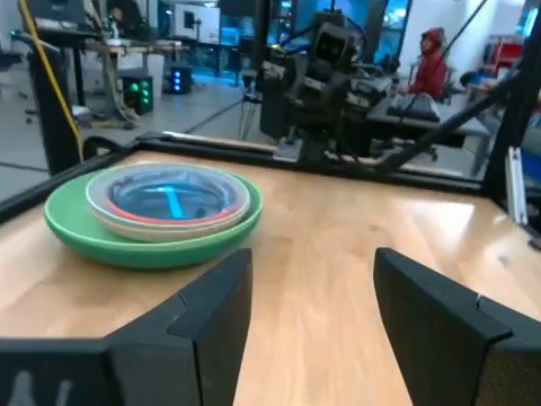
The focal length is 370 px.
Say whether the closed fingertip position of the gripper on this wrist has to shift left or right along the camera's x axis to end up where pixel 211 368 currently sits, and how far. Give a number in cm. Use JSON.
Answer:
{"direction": "left", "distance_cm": 2.4}

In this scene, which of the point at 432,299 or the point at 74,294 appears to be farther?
the point at 74,294

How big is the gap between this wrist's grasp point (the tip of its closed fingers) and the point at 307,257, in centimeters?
35.0

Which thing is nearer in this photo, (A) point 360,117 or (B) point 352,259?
(B) point 352,259

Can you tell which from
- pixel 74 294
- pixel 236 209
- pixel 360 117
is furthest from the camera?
pixel 360 117

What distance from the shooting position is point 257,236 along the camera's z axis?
1.617ft

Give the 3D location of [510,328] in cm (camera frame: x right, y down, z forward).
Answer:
(4.0, 2.1, 6.0)

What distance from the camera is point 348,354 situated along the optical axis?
310mm

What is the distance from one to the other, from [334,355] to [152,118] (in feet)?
15.828

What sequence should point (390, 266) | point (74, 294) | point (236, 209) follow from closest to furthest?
point (390, 266), point (74, 294), point (236, 209)

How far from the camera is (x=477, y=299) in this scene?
71 millimetres

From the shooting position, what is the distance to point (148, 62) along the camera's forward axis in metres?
4.966

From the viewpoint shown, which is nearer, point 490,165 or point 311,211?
point 311,211

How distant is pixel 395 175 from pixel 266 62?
1.217 feet

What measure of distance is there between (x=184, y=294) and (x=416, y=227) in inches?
21.82

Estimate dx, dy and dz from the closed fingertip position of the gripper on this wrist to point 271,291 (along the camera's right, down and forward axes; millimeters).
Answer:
(-12, 73, 274)

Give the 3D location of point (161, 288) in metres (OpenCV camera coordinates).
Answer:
(-0.110, 0.086, 0.371)

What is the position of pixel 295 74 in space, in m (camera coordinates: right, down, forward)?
(0.039, -0.196, 0.559)

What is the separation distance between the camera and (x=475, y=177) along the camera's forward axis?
79.2cm

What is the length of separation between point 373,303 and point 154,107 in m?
5.248

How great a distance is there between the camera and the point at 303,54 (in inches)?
23.00

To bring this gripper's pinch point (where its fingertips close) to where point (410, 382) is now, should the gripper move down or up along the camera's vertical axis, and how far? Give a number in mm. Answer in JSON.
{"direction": "down", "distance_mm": 22}

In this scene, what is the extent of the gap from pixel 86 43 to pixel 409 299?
4.784 metres

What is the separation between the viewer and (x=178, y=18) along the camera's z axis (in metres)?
5.022

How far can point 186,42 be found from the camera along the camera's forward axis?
5.136m

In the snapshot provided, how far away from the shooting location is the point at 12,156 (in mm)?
3159
